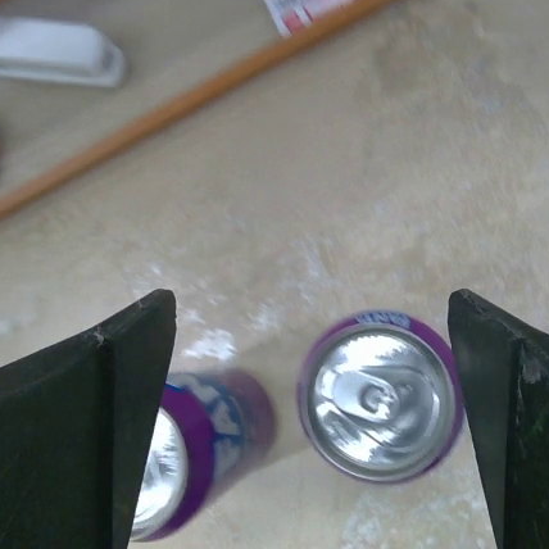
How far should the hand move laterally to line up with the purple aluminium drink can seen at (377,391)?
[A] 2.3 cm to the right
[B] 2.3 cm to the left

[A]

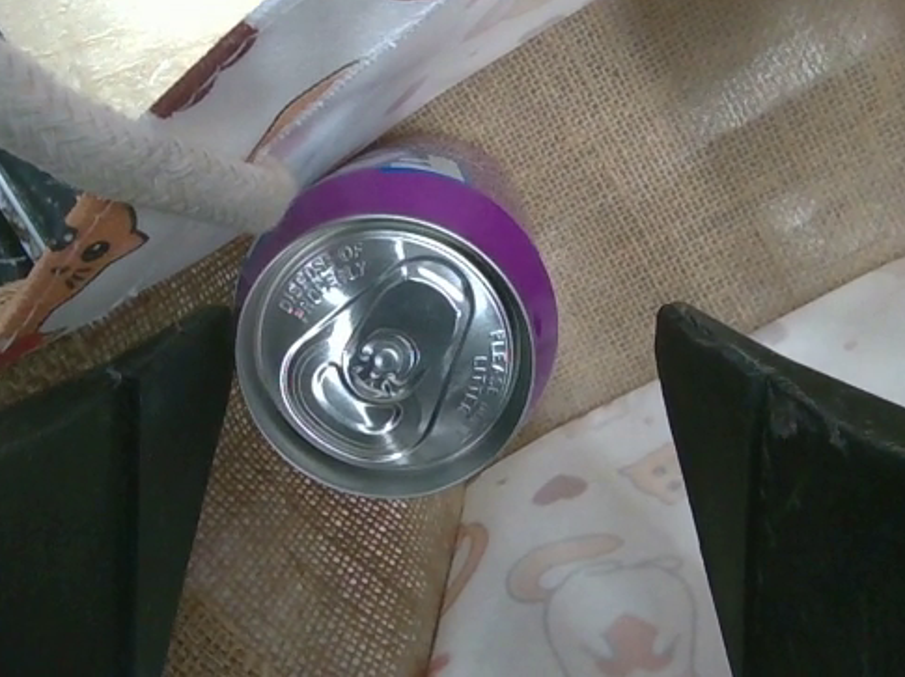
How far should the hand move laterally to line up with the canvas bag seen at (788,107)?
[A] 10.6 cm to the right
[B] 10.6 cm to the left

[A]

